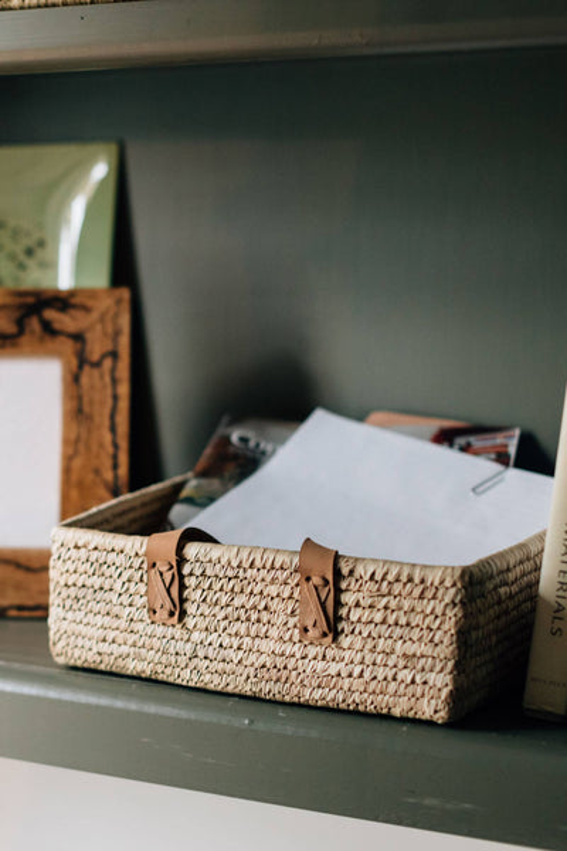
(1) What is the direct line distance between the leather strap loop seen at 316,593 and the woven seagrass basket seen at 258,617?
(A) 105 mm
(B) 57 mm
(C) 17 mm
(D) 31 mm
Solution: (B) 57 mm
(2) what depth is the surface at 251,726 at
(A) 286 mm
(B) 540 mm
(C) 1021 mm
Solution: (C) 1021 mm
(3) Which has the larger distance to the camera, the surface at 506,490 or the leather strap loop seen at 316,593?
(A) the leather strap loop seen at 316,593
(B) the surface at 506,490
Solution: (B) the surface at 506,490
